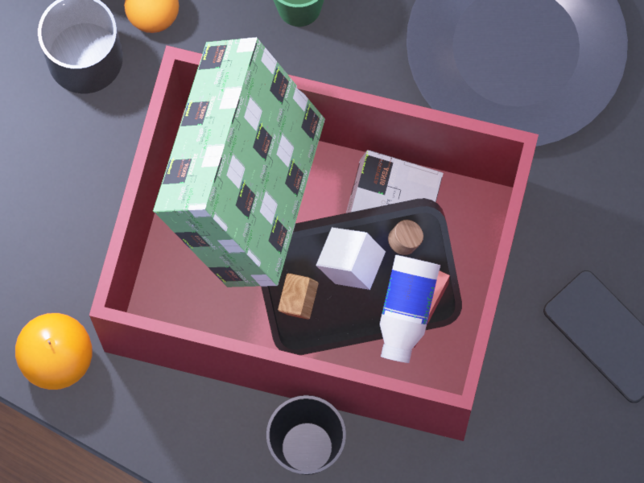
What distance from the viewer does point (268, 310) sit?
8.898 ft

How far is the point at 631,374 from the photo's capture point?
109.09 inches

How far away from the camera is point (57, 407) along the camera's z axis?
2.776 m

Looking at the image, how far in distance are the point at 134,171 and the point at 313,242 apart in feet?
0.669

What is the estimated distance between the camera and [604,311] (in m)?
2.789

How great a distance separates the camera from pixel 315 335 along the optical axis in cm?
274.8

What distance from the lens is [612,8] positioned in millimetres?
2870

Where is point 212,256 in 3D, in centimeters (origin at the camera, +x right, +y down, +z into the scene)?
(-11.1, 1.5, 261.9)

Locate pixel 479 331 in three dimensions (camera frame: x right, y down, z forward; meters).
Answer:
(0.160, 0.091, 2.619)

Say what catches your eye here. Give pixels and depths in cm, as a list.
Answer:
- cup (306, 435): 276.1 cm
- block (298, 296): 269.0 cm

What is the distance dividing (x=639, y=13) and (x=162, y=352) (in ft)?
2.184

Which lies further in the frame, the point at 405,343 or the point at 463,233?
the point at 463,233

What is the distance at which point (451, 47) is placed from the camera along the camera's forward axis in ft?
9.427

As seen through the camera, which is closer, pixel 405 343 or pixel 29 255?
pixel 405 343

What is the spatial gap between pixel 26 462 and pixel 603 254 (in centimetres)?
95.3

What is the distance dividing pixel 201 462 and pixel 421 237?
34.2cm

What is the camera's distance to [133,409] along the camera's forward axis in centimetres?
277.5
